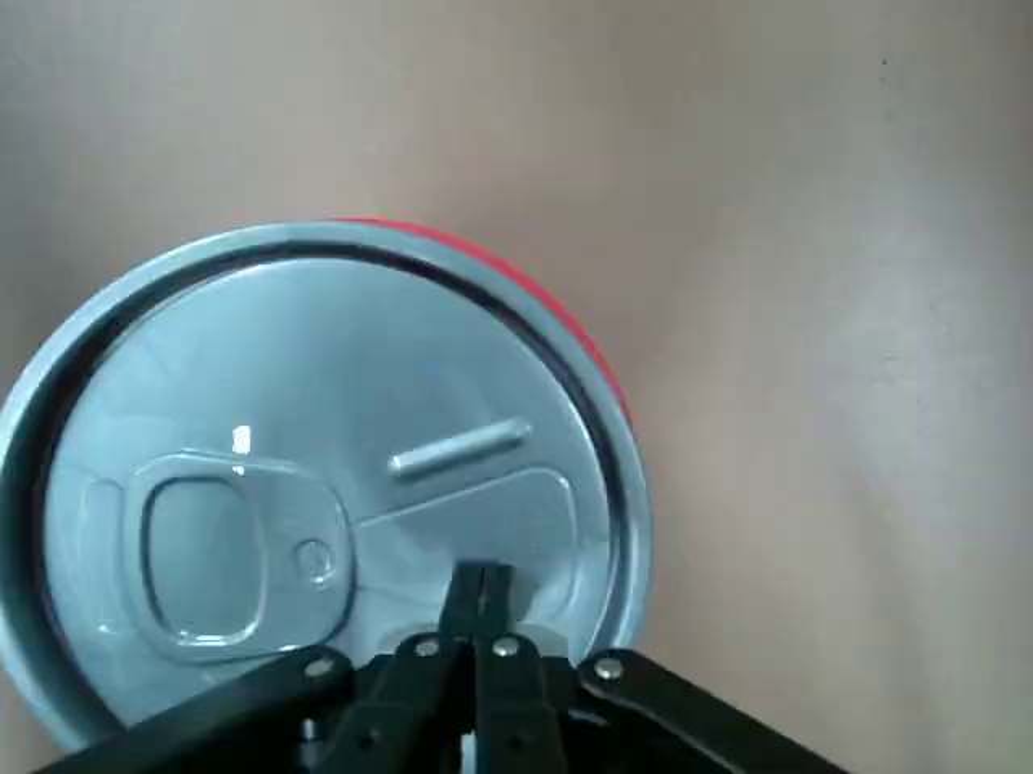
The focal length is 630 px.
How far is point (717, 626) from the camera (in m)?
0.384
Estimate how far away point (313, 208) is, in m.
0.345
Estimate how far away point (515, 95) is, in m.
0.345
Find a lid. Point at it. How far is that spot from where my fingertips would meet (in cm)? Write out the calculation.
Where the fingertips would meet: pixel (486, 598), depth ≈ 15.6 cm
Lid: pixel (320, 411), depth ≈ 15.5 cm
Forward = object depth − fingertip depth = 15.5 − 15.6 = -0.1 cm
Right of the fingertips ≈ -4.1 cm
Down from the fingertips ≈ -4.7 cm
Distance = √(forward² + right² + down²) = √((-0.1)² + (-4.1)² + (-4.7)²) = 6.2 cm
